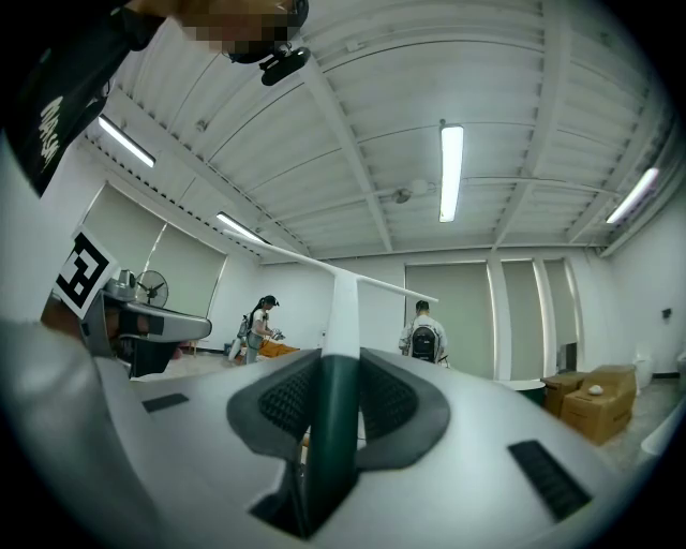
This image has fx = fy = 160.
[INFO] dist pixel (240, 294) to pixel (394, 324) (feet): 12.8
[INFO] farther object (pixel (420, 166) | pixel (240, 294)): pixel (240, 294)
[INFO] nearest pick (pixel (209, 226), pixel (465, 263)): pixel (465, 263)
